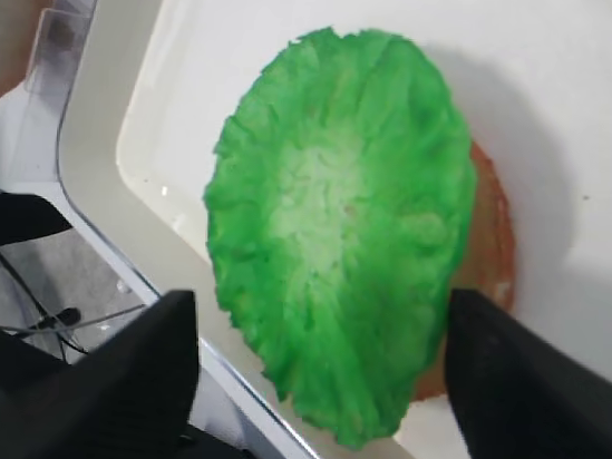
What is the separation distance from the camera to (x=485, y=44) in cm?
16.2

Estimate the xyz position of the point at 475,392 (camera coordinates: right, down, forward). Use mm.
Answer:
(32, 31, 104)

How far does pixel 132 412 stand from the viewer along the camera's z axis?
0.282 ft

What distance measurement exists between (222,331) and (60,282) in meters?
1.935

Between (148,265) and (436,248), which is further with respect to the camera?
(148,265)

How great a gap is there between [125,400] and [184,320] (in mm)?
29

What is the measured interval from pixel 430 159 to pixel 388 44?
30 millimetres

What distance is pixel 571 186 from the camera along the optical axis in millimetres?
154

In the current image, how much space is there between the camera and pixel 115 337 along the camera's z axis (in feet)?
0.319

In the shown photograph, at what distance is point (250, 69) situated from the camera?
0.217 metres

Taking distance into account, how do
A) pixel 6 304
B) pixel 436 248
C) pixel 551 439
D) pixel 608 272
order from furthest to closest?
pixel 6 304, pixel 608 272, pixel 436 248, pixel 551 439

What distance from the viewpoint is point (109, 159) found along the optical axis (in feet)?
0.885

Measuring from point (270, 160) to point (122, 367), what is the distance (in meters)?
0.071

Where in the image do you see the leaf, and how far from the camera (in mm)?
(337, 220), 129 mm

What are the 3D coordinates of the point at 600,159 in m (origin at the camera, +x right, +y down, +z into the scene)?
(0.081, -0.019, 0.149)

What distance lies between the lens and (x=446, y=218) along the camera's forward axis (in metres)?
0.116

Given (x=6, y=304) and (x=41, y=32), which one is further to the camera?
(x=6, y=304)

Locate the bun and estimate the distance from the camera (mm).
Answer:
(498, 243), 157 mm

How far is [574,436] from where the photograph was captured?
67 millimetres
